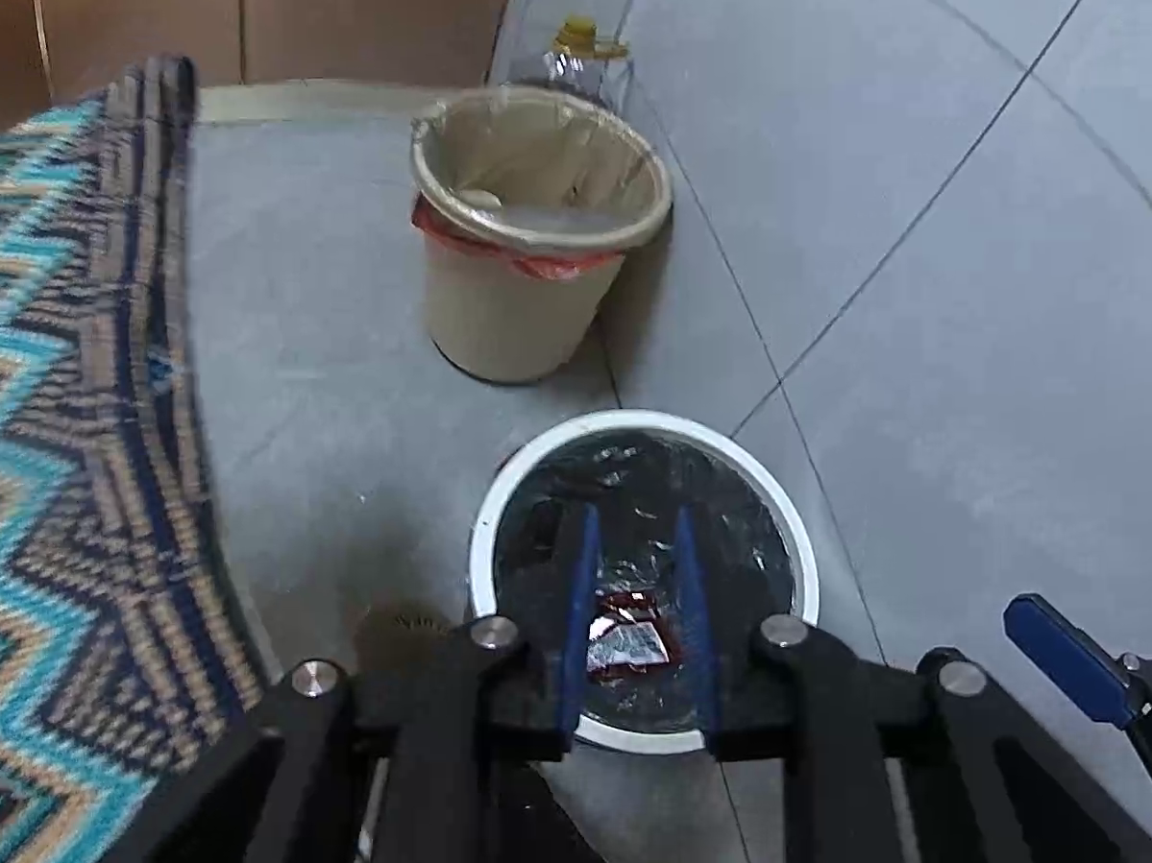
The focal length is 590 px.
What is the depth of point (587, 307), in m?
0.66
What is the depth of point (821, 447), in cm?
42.1
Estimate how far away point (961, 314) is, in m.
0.30
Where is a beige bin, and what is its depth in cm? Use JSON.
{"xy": [541, 187], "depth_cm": 72.6}
